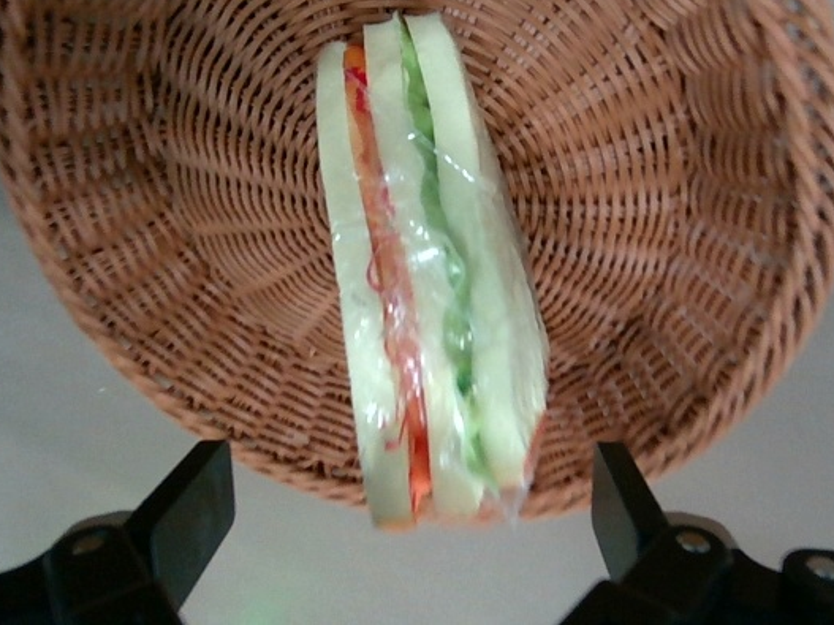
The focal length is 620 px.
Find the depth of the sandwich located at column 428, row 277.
0.173 m
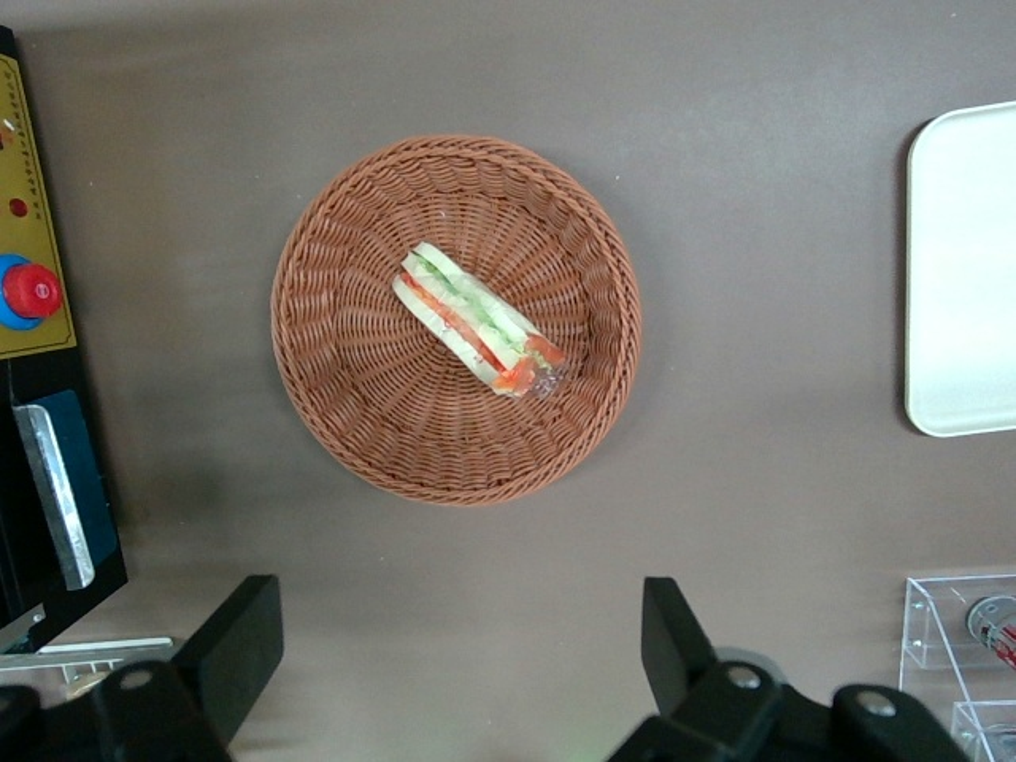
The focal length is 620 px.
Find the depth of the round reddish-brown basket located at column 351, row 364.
0.539 m
